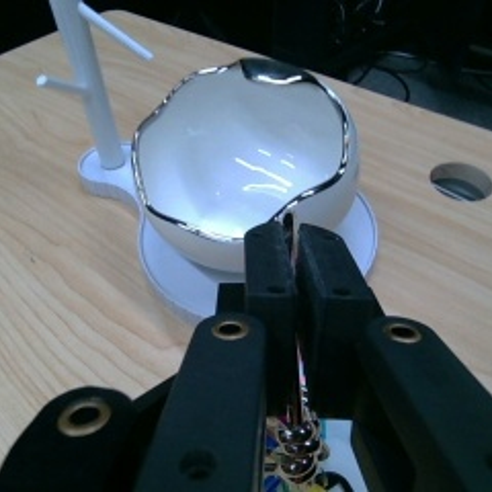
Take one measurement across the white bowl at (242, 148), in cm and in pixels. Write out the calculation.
Actual size: about 12.6 cm
Opposite edges: (144, 207), (346, 111)
Apparent size = sqrt((346 - 144)^2 + (207 - 111)^2) = 224 px
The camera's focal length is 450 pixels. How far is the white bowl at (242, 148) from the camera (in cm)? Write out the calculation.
Depth = focal length * actual size / apparent size = 450 * 12.6 / 224 = 25.3 cm
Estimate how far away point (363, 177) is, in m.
0.370
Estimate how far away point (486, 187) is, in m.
0.369
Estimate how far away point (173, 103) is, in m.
0.279
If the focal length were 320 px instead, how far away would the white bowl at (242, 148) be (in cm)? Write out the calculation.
Depth = focal length * actual size / apparent size = 320 * 12.6 / 224 = 18.0 cm
